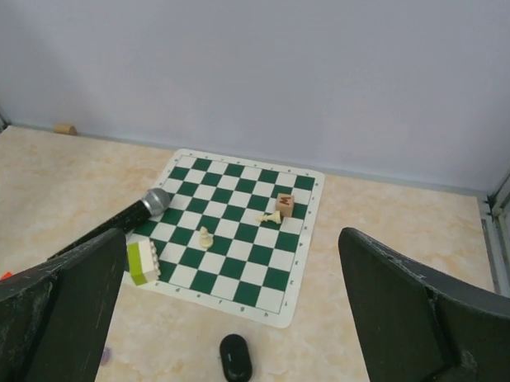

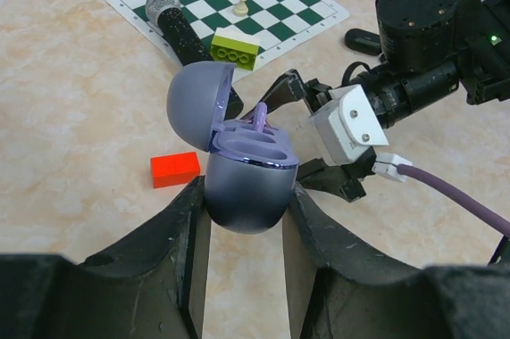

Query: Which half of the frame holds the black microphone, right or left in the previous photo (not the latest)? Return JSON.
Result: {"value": "left"}
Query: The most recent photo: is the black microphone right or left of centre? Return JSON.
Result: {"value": "left"}
